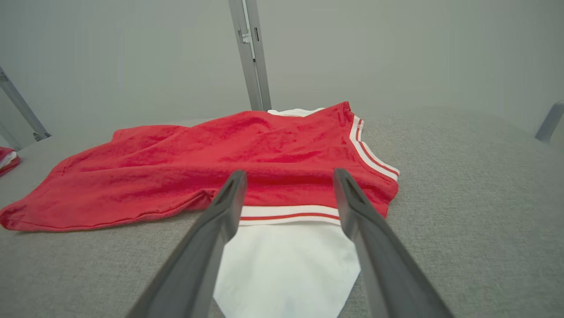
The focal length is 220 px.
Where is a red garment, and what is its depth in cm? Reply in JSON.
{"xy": [151, 175], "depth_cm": 25.7}
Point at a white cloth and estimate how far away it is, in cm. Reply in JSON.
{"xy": [291, 267], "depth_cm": 17.5}
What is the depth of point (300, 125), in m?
0.338
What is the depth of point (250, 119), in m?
0.354
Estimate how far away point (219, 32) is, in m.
0.658
